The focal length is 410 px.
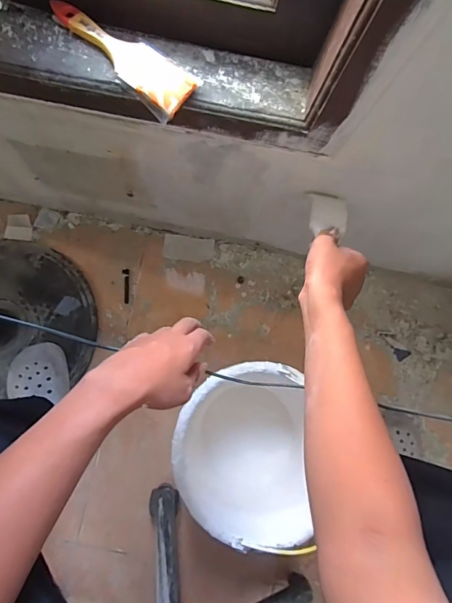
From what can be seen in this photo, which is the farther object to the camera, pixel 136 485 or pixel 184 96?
pixel 136 485

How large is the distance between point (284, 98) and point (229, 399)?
610mm

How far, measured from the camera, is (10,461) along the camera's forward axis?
0.33 meters

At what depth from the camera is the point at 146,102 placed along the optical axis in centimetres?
42.8

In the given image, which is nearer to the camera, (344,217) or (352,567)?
(352,567)

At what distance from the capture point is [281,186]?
59.4 cm

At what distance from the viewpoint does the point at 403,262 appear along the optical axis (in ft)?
2.71

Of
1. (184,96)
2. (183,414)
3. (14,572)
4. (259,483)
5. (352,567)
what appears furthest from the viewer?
(259,483)

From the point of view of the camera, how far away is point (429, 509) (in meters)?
0.55

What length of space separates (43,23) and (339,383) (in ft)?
1.70

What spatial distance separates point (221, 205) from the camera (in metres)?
0.72

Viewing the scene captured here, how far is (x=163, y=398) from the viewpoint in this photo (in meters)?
0.40

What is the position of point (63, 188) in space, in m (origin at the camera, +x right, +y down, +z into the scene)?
(-0.324, -0.228, 0.779)

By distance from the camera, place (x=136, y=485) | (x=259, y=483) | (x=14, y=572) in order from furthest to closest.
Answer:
(x=136, y=485) > (x=259, y=483) > (x=14, y=572)

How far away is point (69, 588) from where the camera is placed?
2.696ft

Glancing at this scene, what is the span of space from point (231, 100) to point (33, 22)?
24.7cm

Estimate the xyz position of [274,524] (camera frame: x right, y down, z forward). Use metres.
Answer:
(0.081, 0.378, 0.738)

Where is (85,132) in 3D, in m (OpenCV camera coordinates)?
(-0.196, -0.236, 0.540)

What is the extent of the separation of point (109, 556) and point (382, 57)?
0.96m

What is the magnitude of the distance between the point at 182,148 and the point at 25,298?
0.52 meters

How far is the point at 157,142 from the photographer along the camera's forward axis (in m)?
0.53

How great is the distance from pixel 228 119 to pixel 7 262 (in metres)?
0.65

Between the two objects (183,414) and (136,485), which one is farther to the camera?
(136,485)
